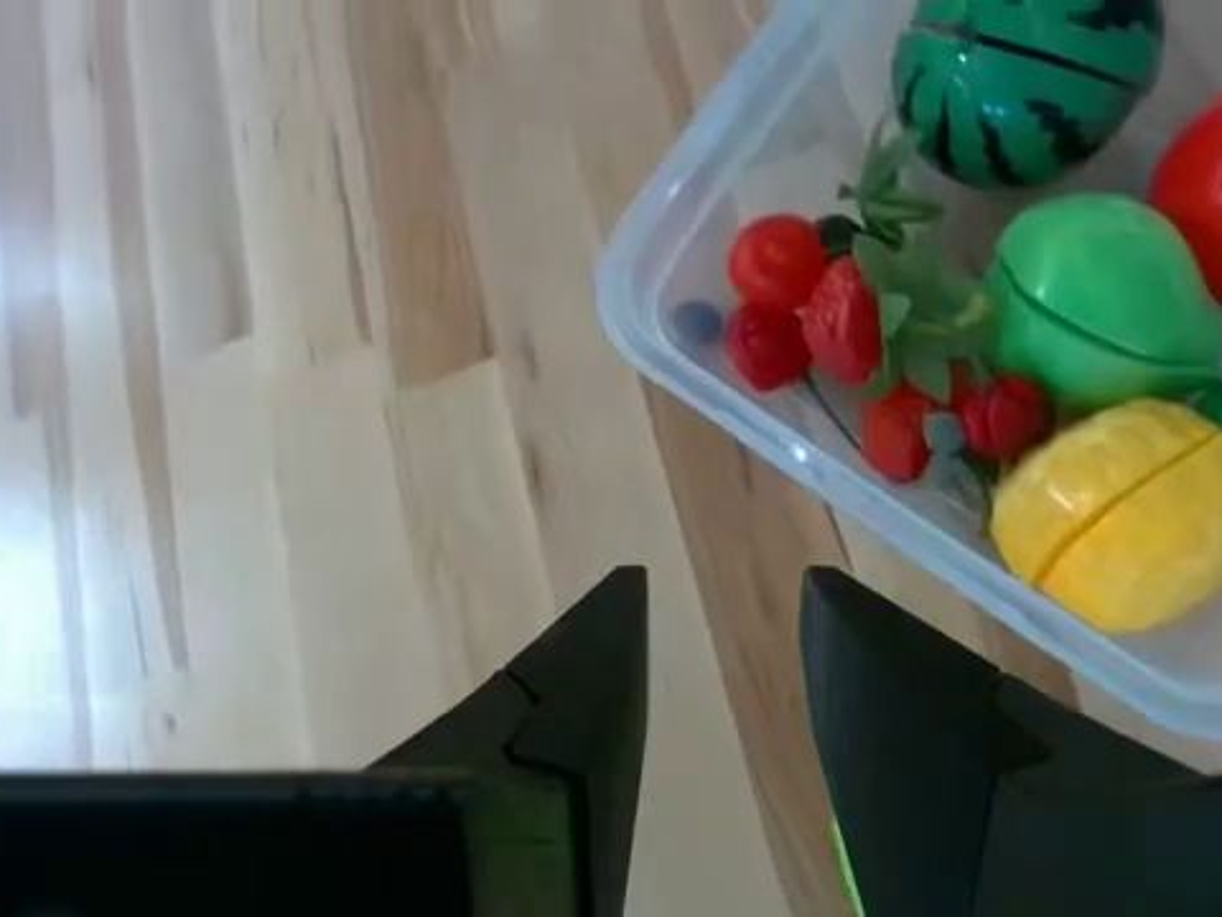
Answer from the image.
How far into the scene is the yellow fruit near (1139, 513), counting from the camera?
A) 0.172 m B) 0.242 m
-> A
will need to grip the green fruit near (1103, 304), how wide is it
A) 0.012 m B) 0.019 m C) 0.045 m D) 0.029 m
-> C
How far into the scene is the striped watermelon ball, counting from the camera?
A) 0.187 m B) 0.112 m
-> A
